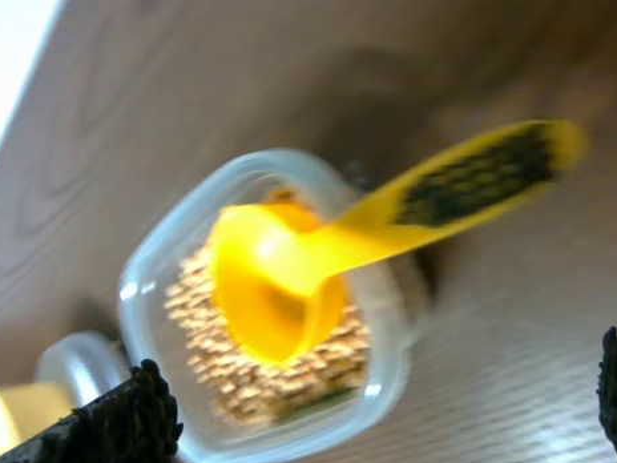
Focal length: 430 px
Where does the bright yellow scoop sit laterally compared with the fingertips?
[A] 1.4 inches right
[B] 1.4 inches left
B
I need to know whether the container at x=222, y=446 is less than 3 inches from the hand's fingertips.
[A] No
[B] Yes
A
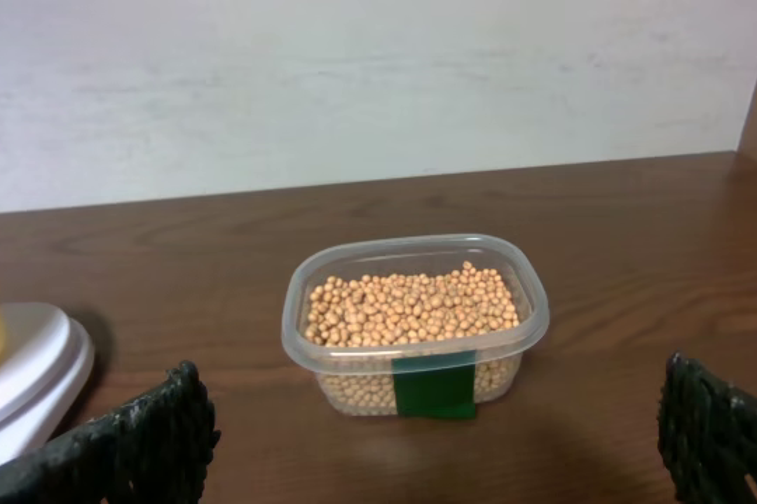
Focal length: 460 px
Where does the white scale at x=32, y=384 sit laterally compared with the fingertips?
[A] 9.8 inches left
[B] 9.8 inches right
A
